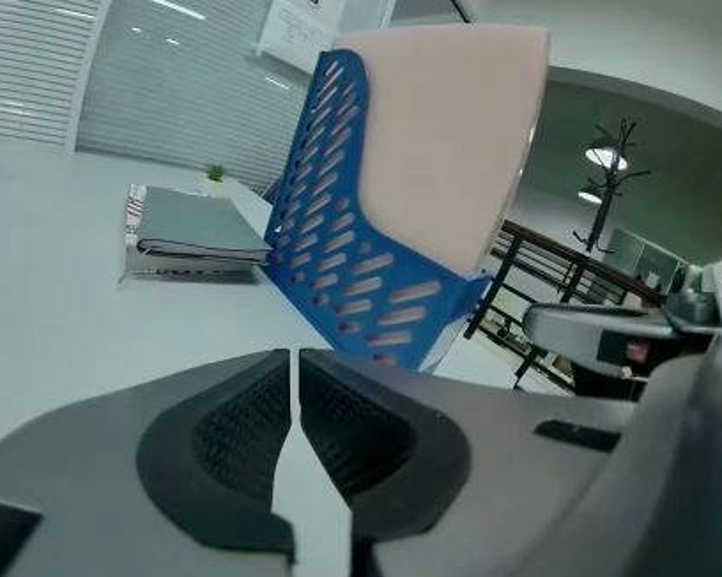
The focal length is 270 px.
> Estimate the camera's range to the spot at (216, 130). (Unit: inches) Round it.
Roughly 28 inches
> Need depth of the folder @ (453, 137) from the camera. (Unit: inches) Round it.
Roughly 7 inches
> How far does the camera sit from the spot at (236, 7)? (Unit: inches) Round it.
Roughly 19 inches
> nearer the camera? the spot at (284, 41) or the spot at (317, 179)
The spot at (317, 179)
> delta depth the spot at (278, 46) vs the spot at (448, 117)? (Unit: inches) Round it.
Roughly 19 inches
